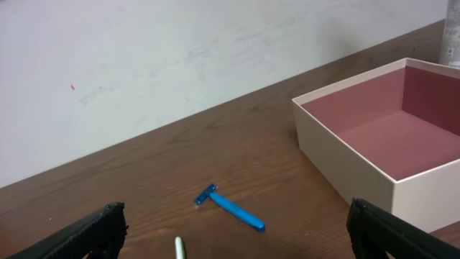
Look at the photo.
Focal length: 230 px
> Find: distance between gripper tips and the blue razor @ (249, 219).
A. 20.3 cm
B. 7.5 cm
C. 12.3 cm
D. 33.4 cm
A
